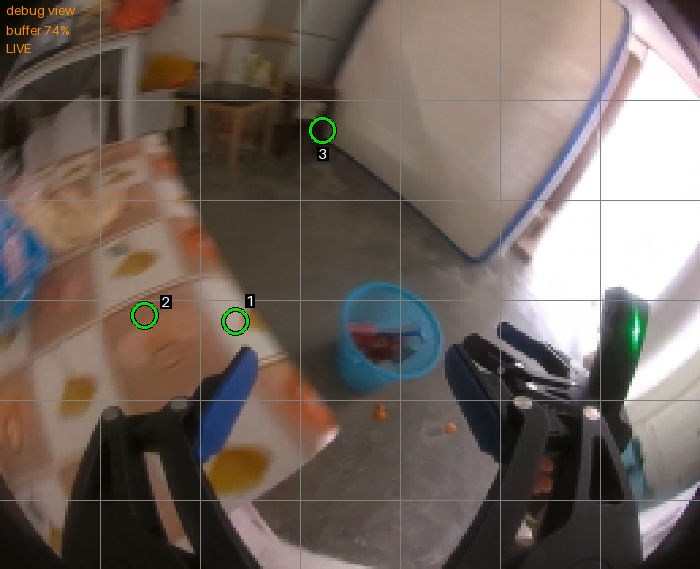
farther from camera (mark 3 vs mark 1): mark 3
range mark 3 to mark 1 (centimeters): 155
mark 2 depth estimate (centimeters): 17
